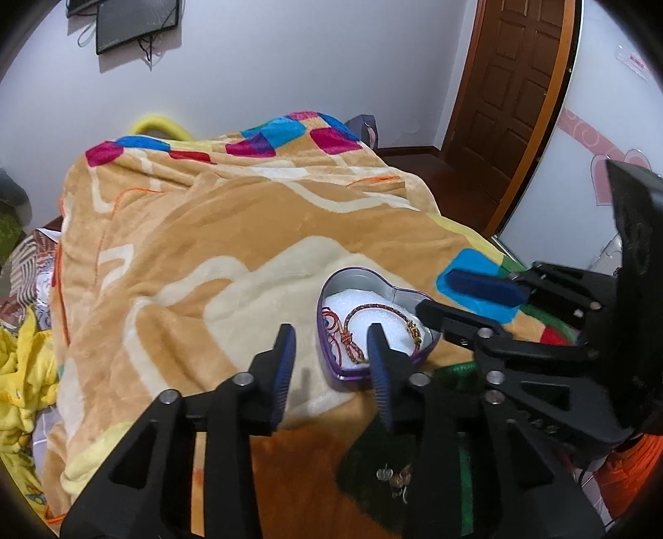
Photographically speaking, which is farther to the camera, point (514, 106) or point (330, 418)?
point (514, 106)

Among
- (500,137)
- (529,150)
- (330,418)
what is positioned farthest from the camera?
(500,137)

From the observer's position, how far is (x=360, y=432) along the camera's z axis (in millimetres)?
149

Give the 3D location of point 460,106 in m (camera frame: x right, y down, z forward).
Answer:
(0.997, -1.247, 1.511)

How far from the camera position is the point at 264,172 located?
49.3 cm

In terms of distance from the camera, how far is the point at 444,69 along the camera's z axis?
1.341 meters

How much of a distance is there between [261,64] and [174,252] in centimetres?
119.8

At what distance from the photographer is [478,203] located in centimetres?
152.8

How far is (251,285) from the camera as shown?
0.225 metres

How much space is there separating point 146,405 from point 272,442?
3.89 inches

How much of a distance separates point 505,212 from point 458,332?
3.861 feet

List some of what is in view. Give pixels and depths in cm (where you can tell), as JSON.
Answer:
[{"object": "purple heart-shaped tin", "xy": [332, 286], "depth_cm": 21.0}, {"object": "red-and-gold braided bracelet", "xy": [381, 309]}, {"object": "brown door", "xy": [510, 104], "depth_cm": 113.0}, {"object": "orange patterned blanket", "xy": [187, 232], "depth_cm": 23.5}]

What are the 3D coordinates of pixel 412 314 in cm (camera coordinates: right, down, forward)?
(6.6, 3.8, 20.0)

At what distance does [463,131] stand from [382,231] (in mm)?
1904

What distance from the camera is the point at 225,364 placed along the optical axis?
0.172 metres

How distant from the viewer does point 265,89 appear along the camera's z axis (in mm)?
1029

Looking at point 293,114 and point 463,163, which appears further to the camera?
point 463,163

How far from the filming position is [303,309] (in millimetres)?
221
